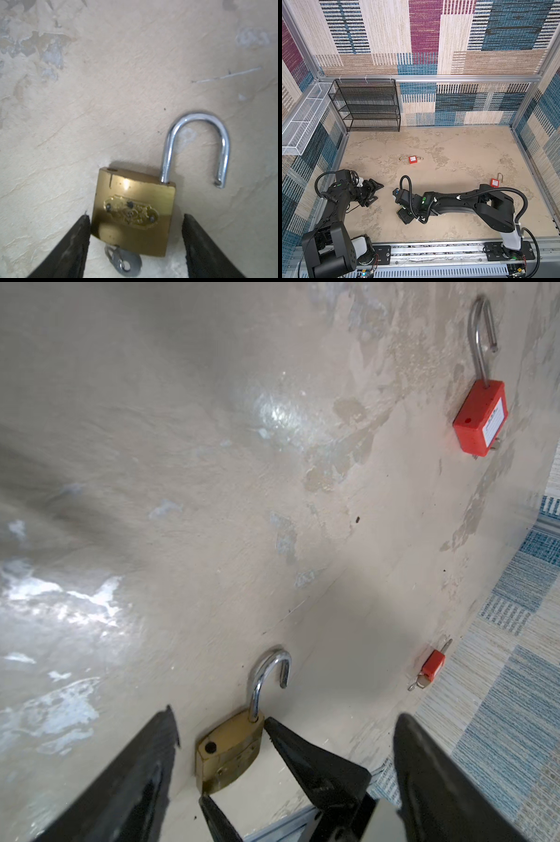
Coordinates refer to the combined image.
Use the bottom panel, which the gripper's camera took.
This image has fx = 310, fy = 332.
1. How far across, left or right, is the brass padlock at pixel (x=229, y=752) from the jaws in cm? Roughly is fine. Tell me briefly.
Estimate: 3 cm left.
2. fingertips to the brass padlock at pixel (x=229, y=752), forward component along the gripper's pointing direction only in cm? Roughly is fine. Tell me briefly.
6 cm or so.
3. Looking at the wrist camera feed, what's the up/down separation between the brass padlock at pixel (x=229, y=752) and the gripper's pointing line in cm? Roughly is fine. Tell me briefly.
Roughly 11 cm down.
